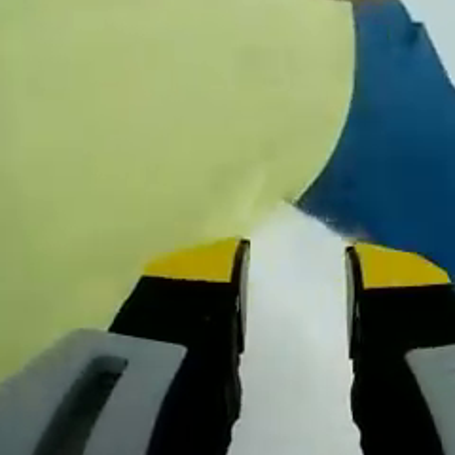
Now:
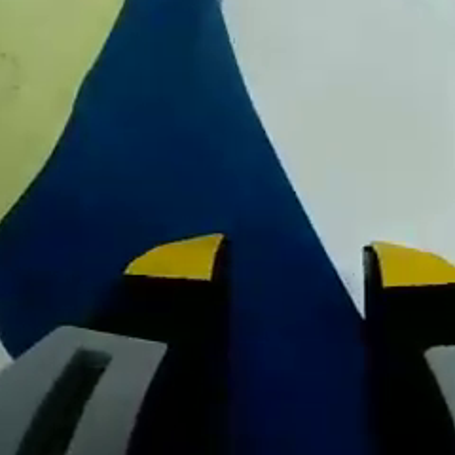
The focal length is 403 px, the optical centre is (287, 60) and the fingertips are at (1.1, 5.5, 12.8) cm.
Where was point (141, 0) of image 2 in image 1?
[365, 23]
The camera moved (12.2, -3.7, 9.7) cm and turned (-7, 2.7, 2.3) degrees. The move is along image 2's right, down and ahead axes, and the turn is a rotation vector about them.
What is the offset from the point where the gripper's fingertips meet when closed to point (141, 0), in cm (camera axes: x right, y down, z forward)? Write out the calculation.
In image 1: (365, 23)
Lens distortion: small
Without the rotation = (365, 23) rotated by (7, -2.7, -2.3) degrees = (344, -30)
Disparity in x = 344 - 141 = 203 px
Pixels from centre = 344 - 287 = 57 px
Depth = (focal length · move right - pixels from centre · move ahead) / disparity = (403 · 12.2 - 57 · 9.7) / 203 = (4916.6 - 552.9) / 203 = 4363.7 / 203 = 21.5 cm
Right of the camera ≈ -8.3 cm
Down from the camera ≈ -3.3 cm
Offset = (right, down, depth) - fingertips = (-8.3, -3.3, 21.5) - (1.1, 5.5, 12.8) = (-9.4, -8.8, 8.7) cm
Would the fingertips close on that exact spot? no
